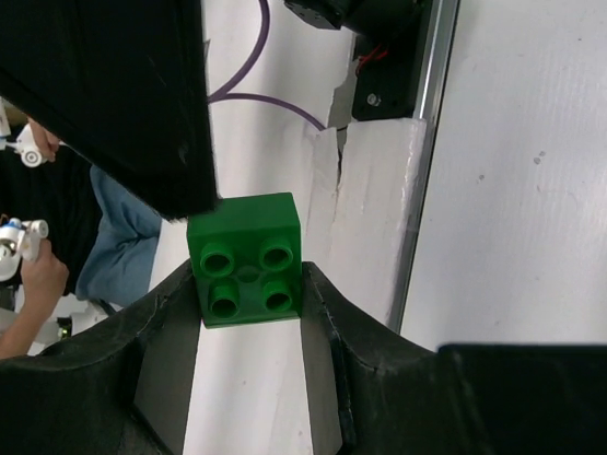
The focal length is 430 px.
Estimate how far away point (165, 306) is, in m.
0.101
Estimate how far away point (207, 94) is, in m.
0.087
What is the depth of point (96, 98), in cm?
8.2
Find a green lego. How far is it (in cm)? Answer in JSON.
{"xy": [244, 245], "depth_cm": 11.8}
